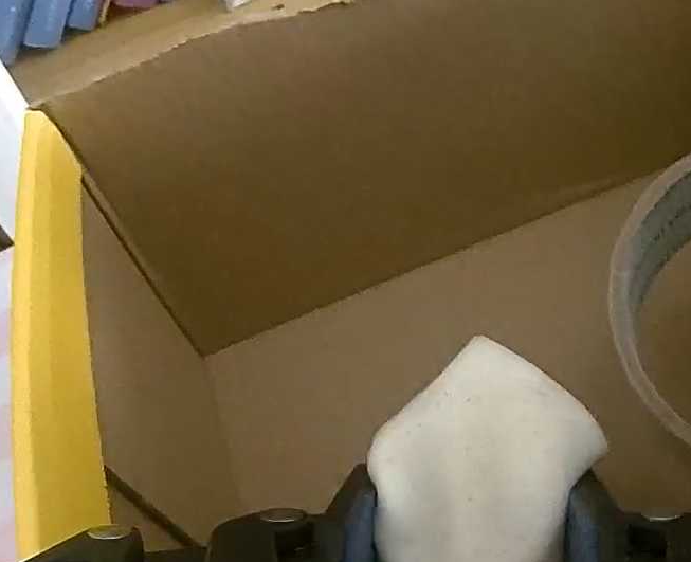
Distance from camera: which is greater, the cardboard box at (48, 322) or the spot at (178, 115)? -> spot at (178, 115)
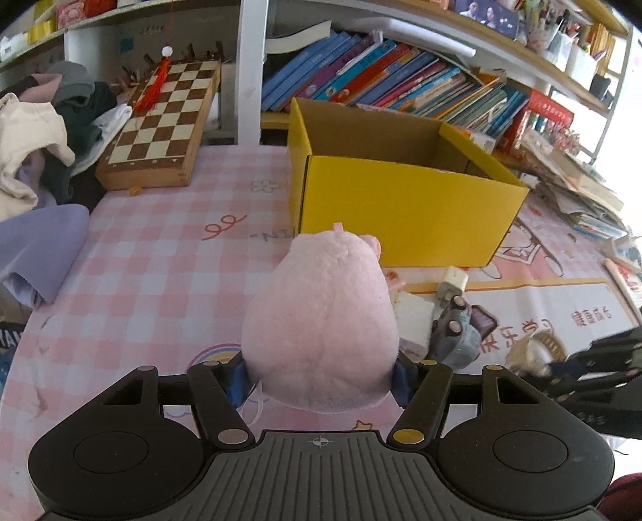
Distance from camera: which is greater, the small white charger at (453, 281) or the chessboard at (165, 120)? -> chessboard
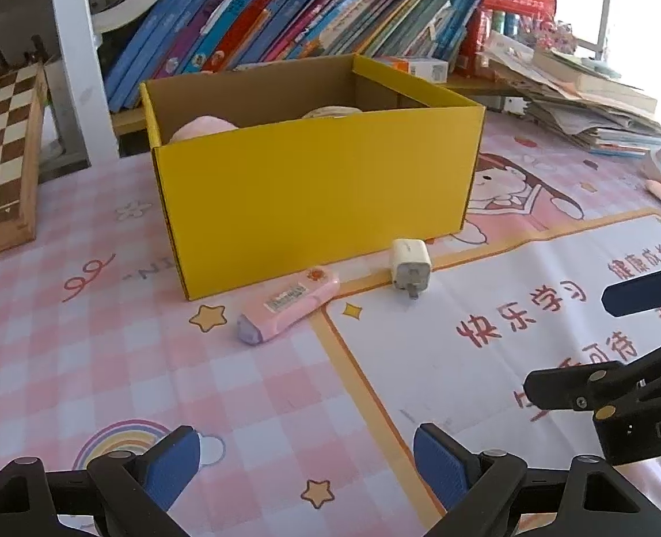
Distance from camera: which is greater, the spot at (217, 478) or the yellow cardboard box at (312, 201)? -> yellow cardboard box at (312, 201)
